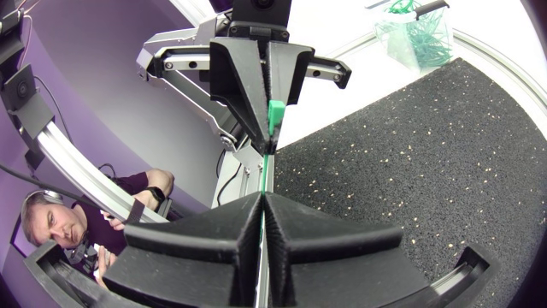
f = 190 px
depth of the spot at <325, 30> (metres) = 0.623
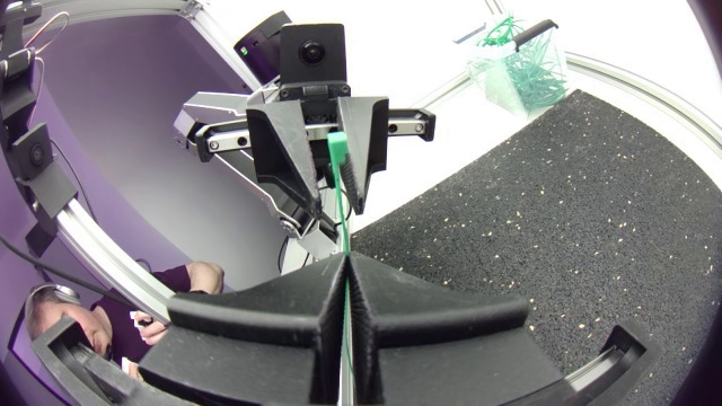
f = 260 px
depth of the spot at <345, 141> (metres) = 0.113
